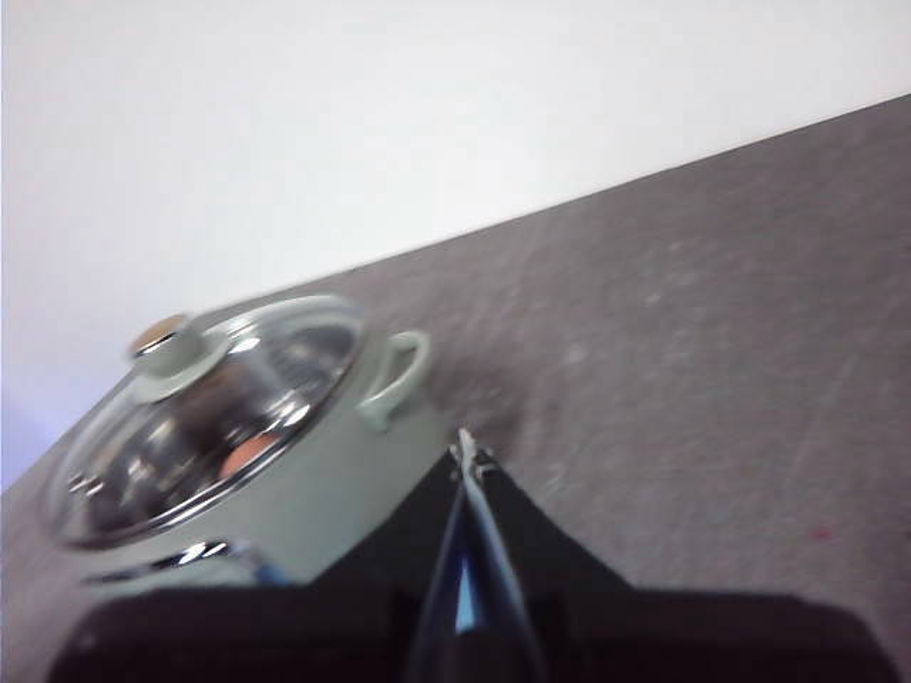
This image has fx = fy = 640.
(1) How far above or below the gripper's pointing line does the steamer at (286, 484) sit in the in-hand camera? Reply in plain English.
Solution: Roughly 12.1 centimetres down.
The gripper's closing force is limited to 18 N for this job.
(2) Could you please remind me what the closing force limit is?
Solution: 18 N.
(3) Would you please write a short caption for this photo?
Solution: A robot gripper reaches out near a pale pot with a clear lid.
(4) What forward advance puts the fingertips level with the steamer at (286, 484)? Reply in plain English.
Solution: Still 17.2 centimetres.
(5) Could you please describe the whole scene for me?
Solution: A pale pot with a clear lid sits on a greyish-brown surface at the left, with a plain white background above. The view is tilted and a little blurry, and dark gripper parts are visible at the bottom. There is something orange-red visible through the lid.
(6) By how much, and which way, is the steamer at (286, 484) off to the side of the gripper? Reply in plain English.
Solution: My estimate is 9.4 centimetres left.
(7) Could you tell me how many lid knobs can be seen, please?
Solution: There is one lid knob in view.
